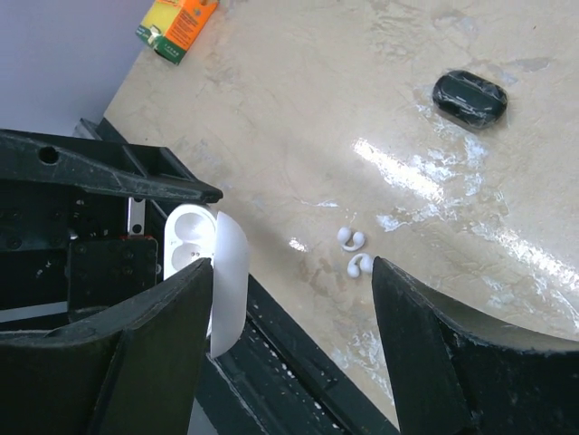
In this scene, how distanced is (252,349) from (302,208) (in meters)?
0.16

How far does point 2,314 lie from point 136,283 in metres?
0.07

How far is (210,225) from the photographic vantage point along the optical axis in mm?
156

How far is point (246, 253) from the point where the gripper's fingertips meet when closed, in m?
0.03

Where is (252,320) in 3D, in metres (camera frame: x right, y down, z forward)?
(-0.049, 0.109, 0.400)

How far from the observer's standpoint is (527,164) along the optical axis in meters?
0.30

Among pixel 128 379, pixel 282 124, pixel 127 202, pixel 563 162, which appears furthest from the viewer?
pixel 282 124

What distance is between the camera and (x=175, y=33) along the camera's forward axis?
20.76 inches

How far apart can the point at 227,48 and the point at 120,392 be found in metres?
0.53

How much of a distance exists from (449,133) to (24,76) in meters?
0.64

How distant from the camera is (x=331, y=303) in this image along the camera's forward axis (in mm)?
359

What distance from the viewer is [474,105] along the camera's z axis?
30.6 cm

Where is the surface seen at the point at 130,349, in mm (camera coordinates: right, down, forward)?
(-34, 26, 72)

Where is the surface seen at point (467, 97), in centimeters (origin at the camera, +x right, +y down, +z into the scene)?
(15.0, -11.0, 31.0)

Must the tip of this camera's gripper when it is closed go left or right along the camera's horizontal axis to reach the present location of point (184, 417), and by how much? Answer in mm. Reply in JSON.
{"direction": "left", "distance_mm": 32}

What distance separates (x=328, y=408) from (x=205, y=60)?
49.2 cm

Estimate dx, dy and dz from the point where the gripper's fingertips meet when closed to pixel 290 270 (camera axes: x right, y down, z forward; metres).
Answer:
(-0.005, 0.034, 0.240)

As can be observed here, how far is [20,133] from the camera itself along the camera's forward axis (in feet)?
0.54

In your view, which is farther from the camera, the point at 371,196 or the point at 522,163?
the point at 371,196

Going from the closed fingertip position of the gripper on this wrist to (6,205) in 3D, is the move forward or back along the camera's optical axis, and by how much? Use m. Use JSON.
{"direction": "forward", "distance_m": 0.026}

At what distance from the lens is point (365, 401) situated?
1.069ft

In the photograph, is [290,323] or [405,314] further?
[290,323]

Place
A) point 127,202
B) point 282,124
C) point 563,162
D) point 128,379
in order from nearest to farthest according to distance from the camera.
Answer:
1. point 128,379
2. point 127,202
3. point 563,162
4. point 282,124

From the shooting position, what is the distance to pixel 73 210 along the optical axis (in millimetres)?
203

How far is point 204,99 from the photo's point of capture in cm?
51.4

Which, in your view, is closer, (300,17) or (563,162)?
(563,162)

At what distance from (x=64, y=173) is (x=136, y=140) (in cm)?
45.5
